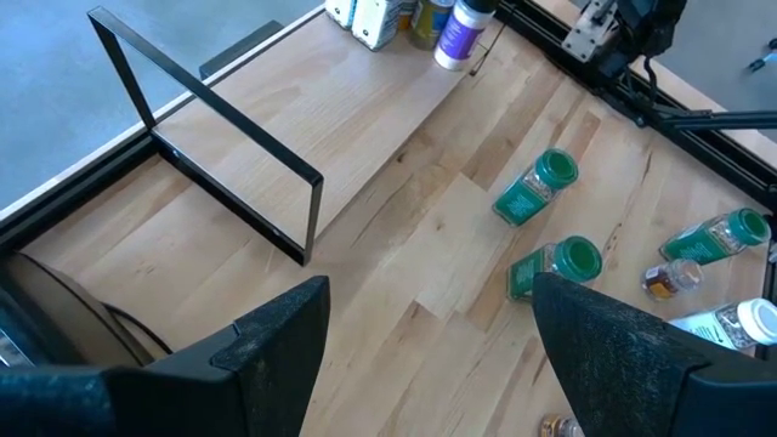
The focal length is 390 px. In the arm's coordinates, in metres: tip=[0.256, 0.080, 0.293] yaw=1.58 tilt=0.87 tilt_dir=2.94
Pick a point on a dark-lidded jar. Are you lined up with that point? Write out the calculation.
Dark-lidded jar: at (549, 176)
Spot straight below the gripper: (324, 389)
Offset right in the image ~ 0.207 m
Offset up in the image ~ 0.202 m
Image right, in the arm's axes = (cos(yaw), sin(yaw)) = (cos(1.58), sin(1.58)) = (-0.009, 1.000)
Image up, in the arm's axes = (-sin(yaw), cos(yaw)) = (-1.000, -0.009)
Move = offset right * image right + offset up * image up = 0.207 * (-0.009, 1.000) + 0.202 * (-1.000, -0.009) = (-0.204, 0.205) m
Target = tip + move = (0.256, 0.080) + (-0.204, 0.205) = (0.052, 0.285) m
Distance to move = sqrt((-0.204)**2 + 0.205**2) = 0.289 m
Lined up (within 0.02 m)? 0.289 >= 0.02, so no
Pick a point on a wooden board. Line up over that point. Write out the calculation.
Wooden board: at (435, 369)
Spot straight below the gripper: (324, 389)
Offset right in the image ~ 0.110 m
Offset up in the image ~ 0.022 m
Image right, in the arm's axes = (cos(yaw), sin(yaw)) = (cos(1.58), sin(1.58)) = (-0.009, 1.000)
Image up, in the arm's axes = (-sin(yaw), cos(yaw)) = (-1.000, -0.009)
Move = offset right * image right + offset up * image up = 0.110 * (-0.009, 1.000) + 0.022 * (-1.000, -0.009) = (-0.023, 0.110) m
Target = tip + move = (0.256, 0.080) + (-0.023, 0.110) = (0.233, 0.190) m
Distance to move = sqrt((-0.023)**2 + 0.110**2) = 0.112 m
Lined up before moving (within 0.02 m)? 0.112 >= 0.02, so no
